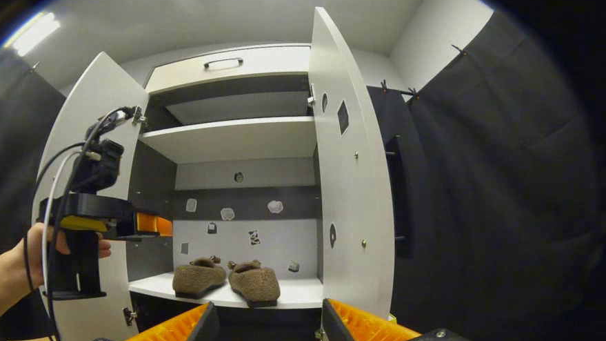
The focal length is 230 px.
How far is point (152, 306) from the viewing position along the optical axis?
40.3 cm

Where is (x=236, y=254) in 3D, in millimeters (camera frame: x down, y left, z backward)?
(332, 229, -691)

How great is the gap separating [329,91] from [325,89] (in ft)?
0.085

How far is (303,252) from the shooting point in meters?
0.718

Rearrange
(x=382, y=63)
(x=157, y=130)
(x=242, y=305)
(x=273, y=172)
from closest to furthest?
(x=242, y=305) → (x=157, y=130) → (x=273, y=172) → (x=382, y=63)

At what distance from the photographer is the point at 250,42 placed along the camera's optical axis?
1.823m

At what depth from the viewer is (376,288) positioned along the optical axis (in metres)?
0.161

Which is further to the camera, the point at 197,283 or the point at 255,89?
the point at 255,89

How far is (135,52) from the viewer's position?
151.8cm

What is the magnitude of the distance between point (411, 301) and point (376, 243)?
0.833 metres

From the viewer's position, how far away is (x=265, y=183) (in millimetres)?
790

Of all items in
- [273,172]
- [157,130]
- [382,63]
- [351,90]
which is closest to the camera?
[351,90]

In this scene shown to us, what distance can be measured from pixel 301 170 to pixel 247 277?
50.7 cm

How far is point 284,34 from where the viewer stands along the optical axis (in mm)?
1762

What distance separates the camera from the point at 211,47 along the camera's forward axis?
68.70 inches

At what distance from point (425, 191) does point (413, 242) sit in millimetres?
264

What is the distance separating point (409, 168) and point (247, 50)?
2.776 feet

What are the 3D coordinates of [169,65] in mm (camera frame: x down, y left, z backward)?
(-413, 405, -544)

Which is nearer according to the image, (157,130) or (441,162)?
(157,130)

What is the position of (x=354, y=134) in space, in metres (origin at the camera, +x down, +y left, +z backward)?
(-0.047, -0.059, -0.245)

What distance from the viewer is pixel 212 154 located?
665 mm

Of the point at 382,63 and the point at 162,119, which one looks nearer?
the point at 162,119

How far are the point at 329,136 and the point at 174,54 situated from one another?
228.5 centimetres
